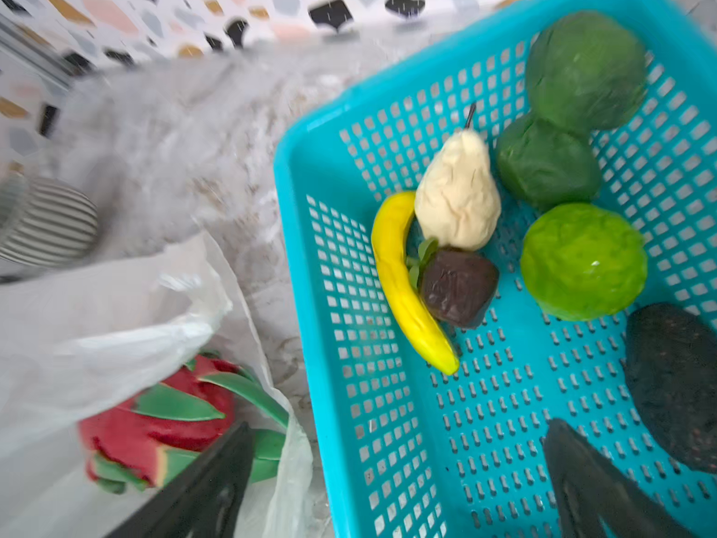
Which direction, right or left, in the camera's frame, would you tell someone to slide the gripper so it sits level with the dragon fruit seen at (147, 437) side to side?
left
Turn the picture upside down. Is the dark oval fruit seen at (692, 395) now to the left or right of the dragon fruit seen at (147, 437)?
left
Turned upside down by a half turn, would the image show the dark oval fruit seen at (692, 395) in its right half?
no
